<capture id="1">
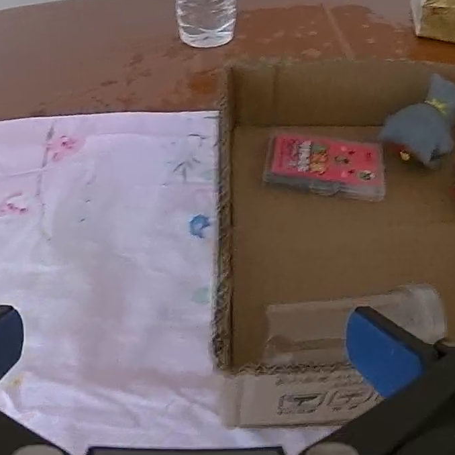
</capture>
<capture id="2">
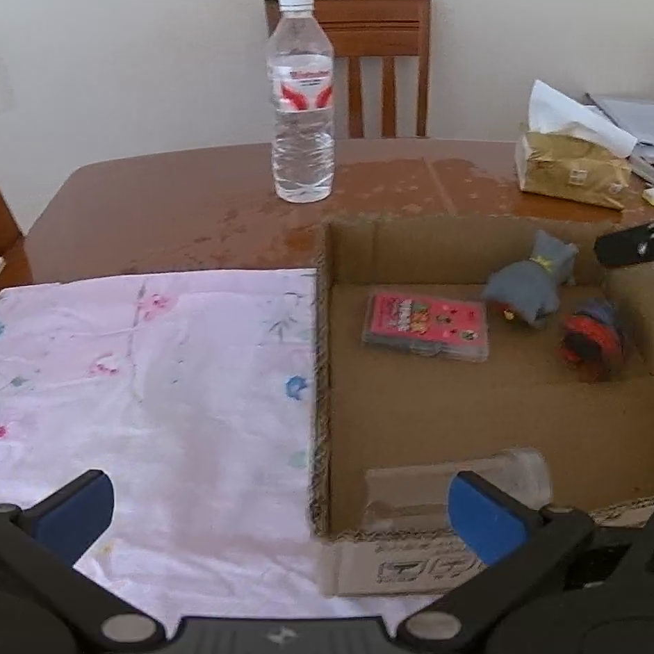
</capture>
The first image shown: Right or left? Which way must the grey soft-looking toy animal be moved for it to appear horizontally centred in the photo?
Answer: Left.
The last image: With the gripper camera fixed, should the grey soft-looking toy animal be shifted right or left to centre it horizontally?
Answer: Left.
